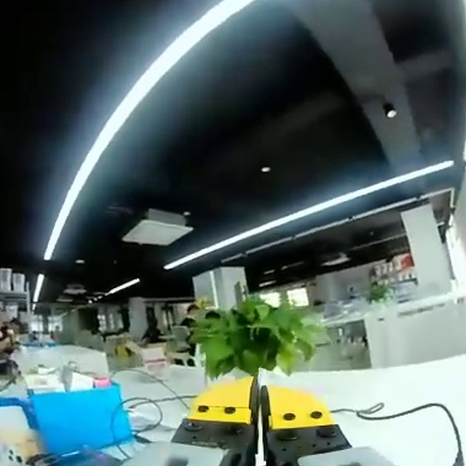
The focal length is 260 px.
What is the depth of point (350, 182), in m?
3.540
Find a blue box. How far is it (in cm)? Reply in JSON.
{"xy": [77, 420], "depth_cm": 33.0}
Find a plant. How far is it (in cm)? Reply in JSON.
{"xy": [254, 335], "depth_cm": 62.0}
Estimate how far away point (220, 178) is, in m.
3.131
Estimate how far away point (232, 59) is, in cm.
158.7
